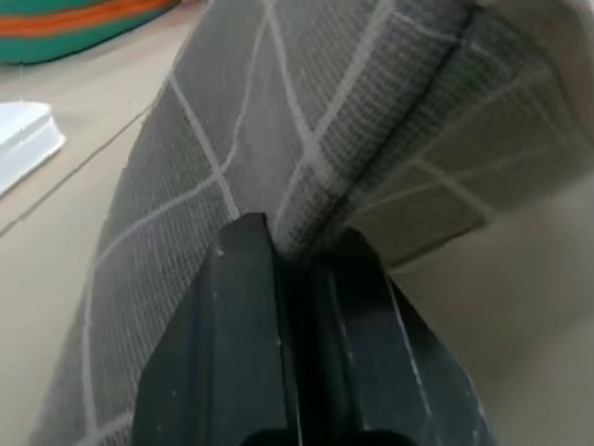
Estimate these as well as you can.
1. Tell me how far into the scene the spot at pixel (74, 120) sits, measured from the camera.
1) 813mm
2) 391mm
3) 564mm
2
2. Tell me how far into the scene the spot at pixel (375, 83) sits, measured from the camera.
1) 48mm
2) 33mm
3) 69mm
3
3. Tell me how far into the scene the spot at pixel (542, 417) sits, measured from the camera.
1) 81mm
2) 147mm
2
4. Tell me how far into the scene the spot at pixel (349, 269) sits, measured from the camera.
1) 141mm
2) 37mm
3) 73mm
3
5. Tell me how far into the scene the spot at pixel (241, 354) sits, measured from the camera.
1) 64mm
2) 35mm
1
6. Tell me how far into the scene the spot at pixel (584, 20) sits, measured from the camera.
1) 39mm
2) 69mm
2
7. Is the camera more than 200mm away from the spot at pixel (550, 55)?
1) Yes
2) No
2
